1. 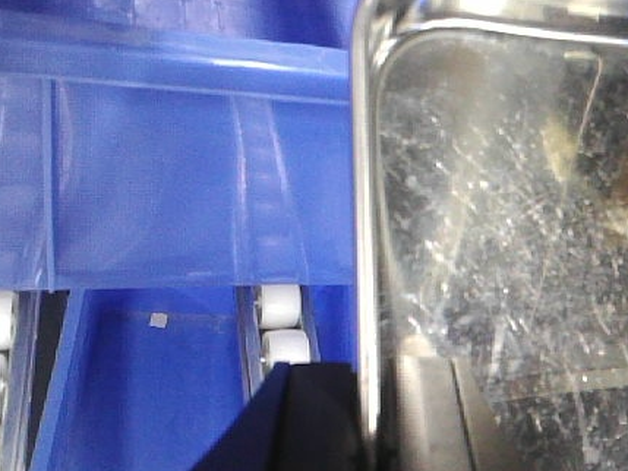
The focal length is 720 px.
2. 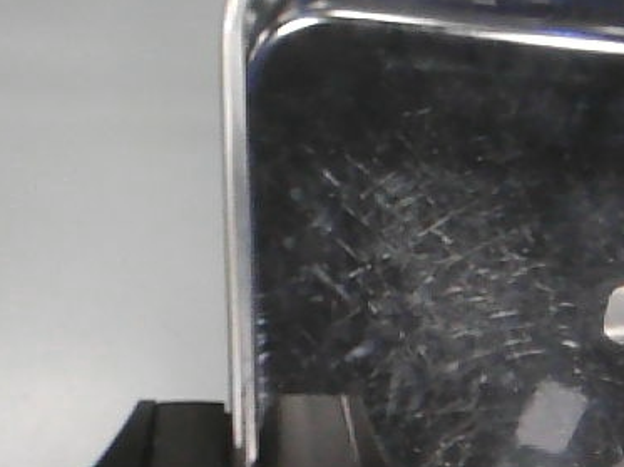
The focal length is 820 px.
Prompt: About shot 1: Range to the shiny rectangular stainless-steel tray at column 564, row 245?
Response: I'd estimate 6.6 in.

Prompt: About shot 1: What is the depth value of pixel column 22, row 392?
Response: About 15.5 in from the camera.

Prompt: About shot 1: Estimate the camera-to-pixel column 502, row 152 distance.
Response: It's roughly 6.5 in from the lens.

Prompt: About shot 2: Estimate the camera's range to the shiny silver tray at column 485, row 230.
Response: Depth: 7.0 in.

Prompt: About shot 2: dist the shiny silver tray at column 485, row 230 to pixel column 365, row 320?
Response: ~1.5 in

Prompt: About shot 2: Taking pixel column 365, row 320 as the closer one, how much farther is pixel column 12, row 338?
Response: 42.9 in.

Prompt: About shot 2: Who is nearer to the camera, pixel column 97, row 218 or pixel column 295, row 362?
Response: Pixel column 295, row 362, it seems.

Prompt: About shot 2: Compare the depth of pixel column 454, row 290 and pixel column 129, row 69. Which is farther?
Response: Looks like pixel column 129, row 69.

